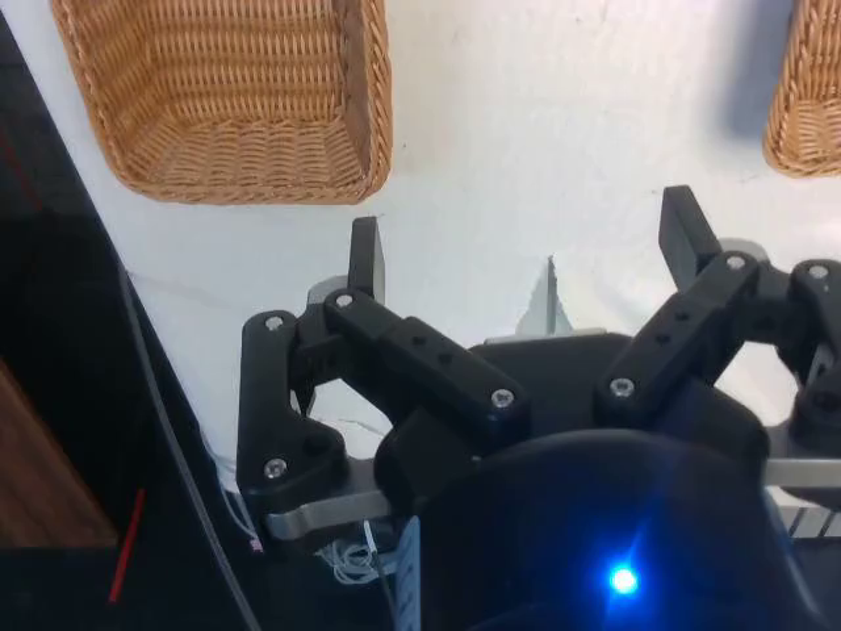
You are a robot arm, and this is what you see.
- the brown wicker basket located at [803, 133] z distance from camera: 21.8 inches
